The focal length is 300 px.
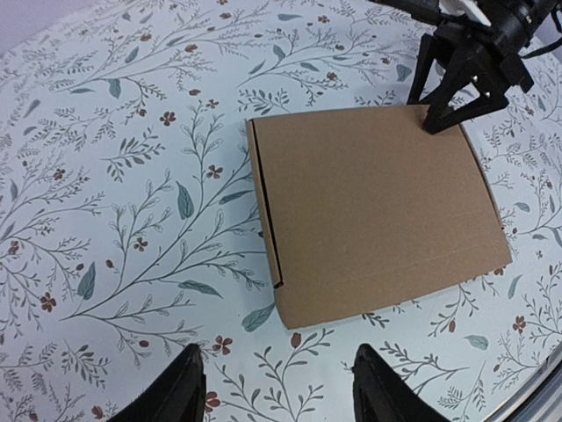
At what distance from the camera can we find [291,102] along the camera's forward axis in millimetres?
280

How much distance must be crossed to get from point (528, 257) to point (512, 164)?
107mm

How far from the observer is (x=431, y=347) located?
0.669 ft

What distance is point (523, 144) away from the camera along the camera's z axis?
281mm

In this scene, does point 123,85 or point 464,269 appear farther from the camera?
point 123,85

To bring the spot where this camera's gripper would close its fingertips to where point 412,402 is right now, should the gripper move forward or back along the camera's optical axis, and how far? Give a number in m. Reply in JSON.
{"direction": "back", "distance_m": 0.035}

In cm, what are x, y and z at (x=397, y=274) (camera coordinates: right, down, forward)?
(8.2, 4.7, 19.2)

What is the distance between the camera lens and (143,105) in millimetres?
276

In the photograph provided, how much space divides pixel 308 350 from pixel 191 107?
240 mm

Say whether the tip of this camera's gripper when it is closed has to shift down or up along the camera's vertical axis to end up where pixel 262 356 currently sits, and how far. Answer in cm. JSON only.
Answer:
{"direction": "down", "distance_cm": 5.7}

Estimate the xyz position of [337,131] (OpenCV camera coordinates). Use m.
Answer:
(0.047, -0.060, 0.232)

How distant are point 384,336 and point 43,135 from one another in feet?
1.303

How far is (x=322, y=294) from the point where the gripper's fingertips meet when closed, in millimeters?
99

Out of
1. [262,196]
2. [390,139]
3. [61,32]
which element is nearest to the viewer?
[262,196]

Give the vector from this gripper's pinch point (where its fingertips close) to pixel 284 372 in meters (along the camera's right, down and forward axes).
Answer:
(0.004, 0.068, 0.104)

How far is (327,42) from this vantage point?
0.315 metres

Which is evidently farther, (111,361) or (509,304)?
(509,304)

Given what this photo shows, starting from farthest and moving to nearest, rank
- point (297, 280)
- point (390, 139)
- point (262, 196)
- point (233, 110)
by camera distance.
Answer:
point (233, 110)
point (390, 139)
point (262, 196)
point (297, 280)

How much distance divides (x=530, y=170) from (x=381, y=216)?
0.241 metres

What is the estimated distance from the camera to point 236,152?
25.8 centimetres

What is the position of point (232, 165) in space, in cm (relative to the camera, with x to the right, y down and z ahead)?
(-4.0, -3.5, 25.4)

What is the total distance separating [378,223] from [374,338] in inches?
3.49

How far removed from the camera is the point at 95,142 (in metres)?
0.259

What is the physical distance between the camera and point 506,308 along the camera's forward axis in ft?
0.702

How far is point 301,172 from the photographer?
0.217 meters

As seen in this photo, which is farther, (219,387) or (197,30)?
(197,30)

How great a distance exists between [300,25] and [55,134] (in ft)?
1.038
